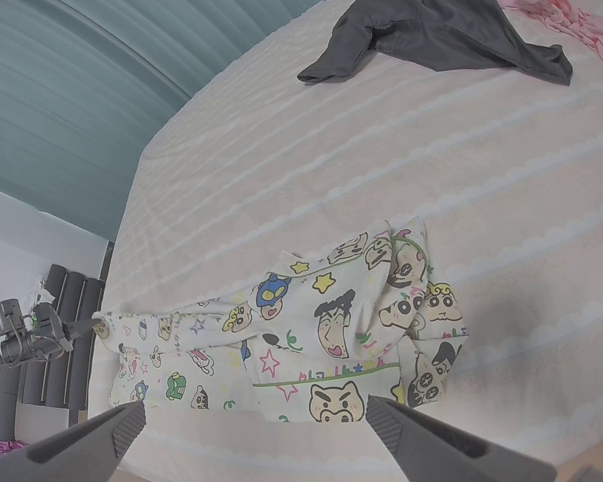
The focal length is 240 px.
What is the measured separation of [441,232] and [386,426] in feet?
0.708

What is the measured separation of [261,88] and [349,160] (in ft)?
1.543

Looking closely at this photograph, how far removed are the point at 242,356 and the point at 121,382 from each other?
366 millimetres

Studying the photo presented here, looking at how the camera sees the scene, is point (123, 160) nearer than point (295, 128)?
No

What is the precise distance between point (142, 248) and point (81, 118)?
1.449 meters

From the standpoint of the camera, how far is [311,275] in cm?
25.3

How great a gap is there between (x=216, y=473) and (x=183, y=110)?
136.5 cm

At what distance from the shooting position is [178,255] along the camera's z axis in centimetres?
46.0

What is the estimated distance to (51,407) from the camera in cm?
84.9

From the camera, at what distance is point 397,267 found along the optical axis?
21.5 centimetres

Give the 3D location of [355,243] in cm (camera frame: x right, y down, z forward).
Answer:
(5.9, 0.2, 26.4)

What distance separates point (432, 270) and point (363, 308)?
98 millimetres

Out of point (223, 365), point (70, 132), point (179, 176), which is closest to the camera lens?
point (223, 365)

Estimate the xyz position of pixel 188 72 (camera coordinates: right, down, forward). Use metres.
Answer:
(-0.612, -1.041, 1.207)

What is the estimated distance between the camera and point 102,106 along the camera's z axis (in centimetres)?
114.6

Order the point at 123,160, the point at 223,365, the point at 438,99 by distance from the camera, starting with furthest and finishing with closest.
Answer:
the point at 123,160
the point at 438,99
the point at 223,365

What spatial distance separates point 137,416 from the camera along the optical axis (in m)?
0.063

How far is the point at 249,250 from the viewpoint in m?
0.361

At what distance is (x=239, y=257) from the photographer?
1.200 ft

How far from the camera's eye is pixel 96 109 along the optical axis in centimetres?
113.7

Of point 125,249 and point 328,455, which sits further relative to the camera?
point 125,249

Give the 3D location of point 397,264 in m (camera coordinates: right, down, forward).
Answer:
(0.088, 0.019, 0.217)
